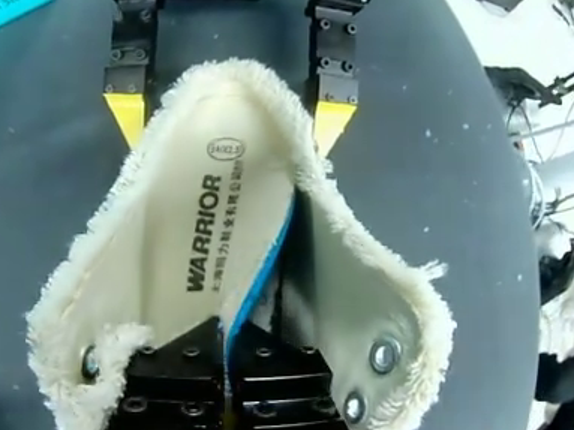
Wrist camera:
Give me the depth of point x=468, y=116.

Around 0.210 m.

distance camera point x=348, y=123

Around 0.184 m.

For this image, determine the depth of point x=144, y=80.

Around 0.124 m.

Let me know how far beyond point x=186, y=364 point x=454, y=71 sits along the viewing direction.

Around 0.140 m.

